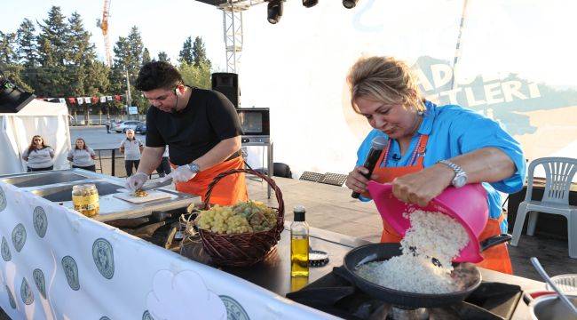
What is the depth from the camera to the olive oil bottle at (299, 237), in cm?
109.1
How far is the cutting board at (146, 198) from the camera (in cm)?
188.1
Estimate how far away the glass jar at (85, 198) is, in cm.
157.5
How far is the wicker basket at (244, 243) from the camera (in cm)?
110.1
